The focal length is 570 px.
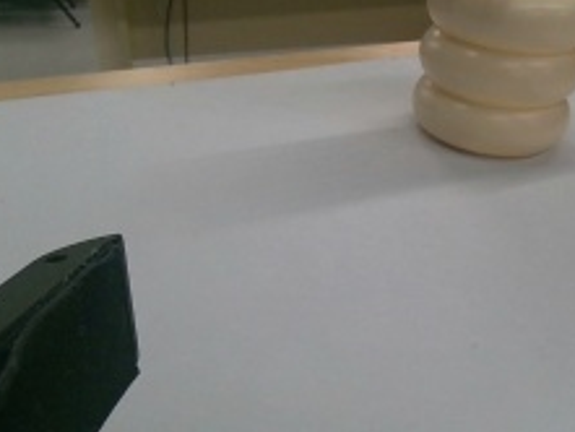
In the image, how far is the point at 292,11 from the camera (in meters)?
1.692

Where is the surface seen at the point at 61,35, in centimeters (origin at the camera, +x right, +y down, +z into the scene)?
(-107.1, -86.2, 288.0)

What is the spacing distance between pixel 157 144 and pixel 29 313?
292 mm

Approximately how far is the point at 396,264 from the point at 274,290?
2.30 inches

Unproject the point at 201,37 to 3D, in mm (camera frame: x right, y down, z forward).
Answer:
(-232, -492, 1628)

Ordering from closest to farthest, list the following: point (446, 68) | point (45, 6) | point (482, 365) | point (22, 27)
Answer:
point (482, 365)
point (446, 68)
point (22, 27)
point (45, 6)

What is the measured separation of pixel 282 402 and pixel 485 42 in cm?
23.0

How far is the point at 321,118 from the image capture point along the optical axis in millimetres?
393

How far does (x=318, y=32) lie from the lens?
175.8 centimetres

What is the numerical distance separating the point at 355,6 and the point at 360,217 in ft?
5.311

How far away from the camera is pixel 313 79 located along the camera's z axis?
45.8 centimetres

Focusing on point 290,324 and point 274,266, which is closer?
point 290,324

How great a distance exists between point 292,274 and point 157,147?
0.478ft

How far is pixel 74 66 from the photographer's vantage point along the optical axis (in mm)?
2511

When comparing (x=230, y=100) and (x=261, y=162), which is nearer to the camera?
(x=261, y=162)

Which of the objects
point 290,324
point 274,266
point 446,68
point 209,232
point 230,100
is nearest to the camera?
point 290,324

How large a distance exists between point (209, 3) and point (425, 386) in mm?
1552

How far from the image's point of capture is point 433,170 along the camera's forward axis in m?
0.333

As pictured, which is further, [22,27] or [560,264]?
[22,27]

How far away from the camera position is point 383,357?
0.206m

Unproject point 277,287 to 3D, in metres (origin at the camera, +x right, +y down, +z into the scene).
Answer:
(-0.004, 0.031, 0.241)

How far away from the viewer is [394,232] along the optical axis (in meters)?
0.276

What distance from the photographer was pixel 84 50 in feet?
8.845
